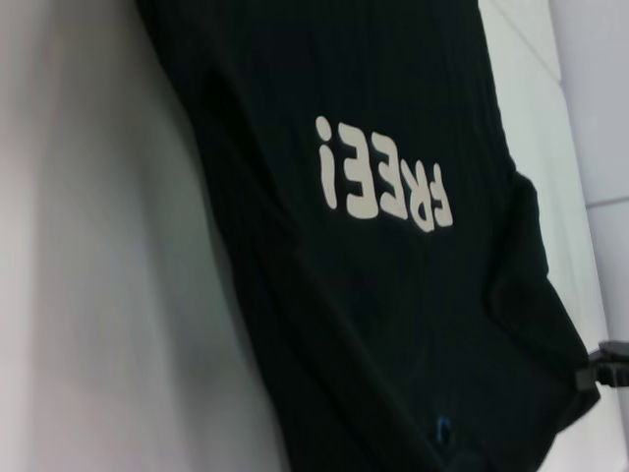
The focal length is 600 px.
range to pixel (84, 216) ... 7.6 inches
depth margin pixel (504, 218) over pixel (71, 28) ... 13.1 inches
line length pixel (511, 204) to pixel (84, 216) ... 17.6 inches
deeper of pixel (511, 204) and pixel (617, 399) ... Pixel (617, 399)
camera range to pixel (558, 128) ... 35.1 inches
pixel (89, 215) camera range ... 7.7 inches
